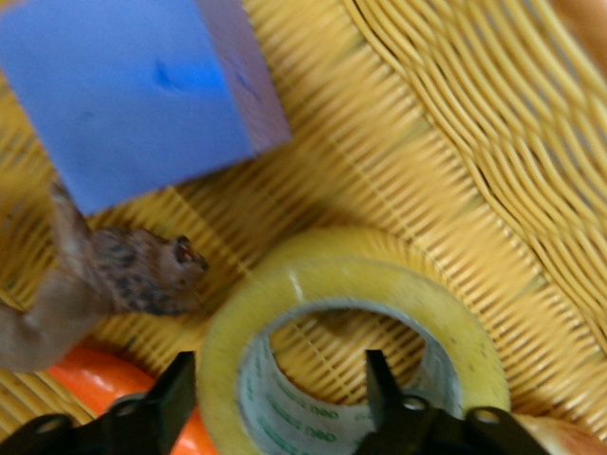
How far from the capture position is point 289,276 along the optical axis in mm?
125

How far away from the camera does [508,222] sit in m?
0.156

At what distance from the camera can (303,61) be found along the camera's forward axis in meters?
0.149

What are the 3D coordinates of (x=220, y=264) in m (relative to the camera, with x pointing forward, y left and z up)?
(0.174, 0.040, -0.017)

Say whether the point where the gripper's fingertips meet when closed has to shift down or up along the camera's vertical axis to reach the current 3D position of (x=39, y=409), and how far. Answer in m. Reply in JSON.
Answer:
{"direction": "down", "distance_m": 0.034}

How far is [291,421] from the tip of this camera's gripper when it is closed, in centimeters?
2.9

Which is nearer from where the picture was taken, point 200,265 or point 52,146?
point 52,146

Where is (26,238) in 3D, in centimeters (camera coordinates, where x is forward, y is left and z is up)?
(18.1, 13.9, -0.5)

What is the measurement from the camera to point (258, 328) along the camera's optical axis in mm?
130

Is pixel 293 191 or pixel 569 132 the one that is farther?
pixel 293 191

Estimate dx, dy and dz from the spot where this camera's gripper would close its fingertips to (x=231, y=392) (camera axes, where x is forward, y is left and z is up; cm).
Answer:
(-2.5, 1.7, -0.2)

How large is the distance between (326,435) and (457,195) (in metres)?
0.124

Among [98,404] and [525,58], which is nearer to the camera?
[525,58]

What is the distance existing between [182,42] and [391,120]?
0.088 meters

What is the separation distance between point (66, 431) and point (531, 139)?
165mm

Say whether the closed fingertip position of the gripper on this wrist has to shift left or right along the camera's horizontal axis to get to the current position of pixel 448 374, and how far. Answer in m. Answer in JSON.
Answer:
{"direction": "right", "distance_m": 0.064}

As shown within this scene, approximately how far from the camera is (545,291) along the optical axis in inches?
6.40

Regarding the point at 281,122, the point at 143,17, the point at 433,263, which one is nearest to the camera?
the point at 143,17

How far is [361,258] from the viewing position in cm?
12.2

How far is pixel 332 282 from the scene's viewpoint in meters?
0.124

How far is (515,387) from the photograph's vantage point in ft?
0.567

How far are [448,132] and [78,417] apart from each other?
22.6 centimetres

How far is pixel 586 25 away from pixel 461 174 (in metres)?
0.074

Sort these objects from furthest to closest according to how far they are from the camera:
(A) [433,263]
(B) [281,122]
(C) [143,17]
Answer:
(A) [433,263] > (B) [281,122] > (C) [143,17]

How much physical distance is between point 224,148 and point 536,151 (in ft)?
0.330

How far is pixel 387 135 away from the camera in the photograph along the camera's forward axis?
0.154m

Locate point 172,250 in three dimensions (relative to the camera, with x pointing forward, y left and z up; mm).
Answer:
(159, 58, -9)
